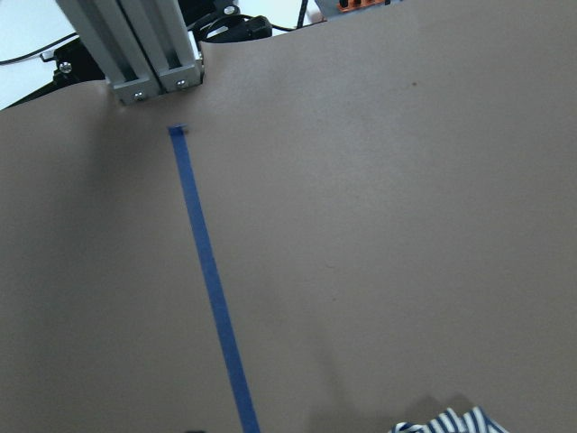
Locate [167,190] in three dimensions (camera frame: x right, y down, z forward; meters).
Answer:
(-0.088, -0.018, 0.301)

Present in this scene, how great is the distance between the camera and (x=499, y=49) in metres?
0.334

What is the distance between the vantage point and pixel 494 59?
33.2 cm

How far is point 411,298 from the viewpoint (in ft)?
0.902

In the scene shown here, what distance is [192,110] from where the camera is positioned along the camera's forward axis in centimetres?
32.1

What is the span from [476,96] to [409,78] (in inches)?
2.06

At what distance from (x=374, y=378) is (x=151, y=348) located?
0.143m

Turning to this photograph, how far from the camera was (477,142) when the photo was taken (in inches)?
12.19

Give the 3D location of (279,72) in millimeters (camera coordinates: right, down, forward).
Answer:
(-8, -113, 331)

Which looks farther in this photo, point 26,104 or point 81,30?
point 26,104

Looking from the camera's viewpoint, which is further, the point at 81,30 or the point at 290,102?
the point at 290,102

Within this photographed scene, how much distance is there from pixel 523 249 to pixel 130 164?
0.285 metres

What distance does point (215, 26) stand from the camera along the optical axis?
16.80 inches

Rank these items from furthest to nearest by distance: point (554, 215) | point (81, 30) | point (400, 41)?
point (400, 41), point (554, 215), point (81, 30)

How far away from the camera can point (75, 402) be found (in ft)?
0.848

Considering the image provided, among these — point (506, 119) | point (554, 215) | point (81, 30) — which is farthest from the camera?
point (506, 119)

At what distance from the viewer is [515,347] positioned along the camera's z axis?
26.4 cm

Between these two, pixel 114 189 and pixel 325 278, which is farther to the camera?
pixel 114 189

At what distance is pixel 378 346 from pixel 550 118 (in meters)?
0.216

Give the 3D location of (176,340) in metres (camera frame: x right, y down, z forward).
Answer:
(-0.073, 0.081, 0.269)

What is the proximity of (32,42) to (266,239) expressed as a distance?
1.094ft

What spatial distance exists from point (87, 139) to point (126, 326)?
144 millimetres

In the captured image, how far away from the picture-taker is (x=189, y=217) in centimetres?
29.5
